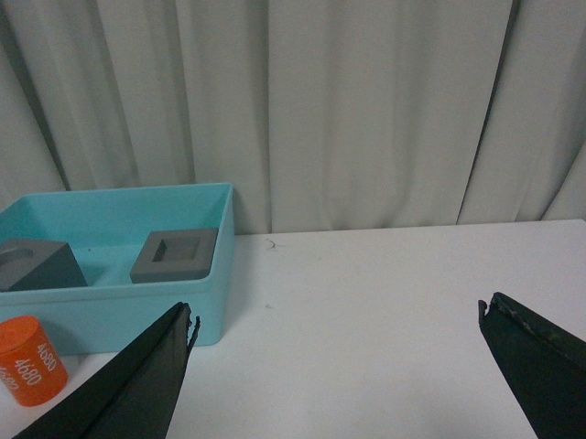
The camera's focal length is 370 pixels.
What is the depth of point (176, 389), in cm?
9.0
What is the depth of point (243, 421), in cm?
34.0
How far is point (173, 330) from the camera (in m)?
0.088
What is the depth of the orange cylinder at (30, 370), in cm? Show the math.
Actual span ≈ 8.9 cm
Endpoints: (4, 322), (47, 400)
Apparent span = √((47 - 4)² + (400 - 322)²) = 89 px
Depth = focal length · actual span / apparent span = 370 · 8.9 / 89 = 37.0 cm
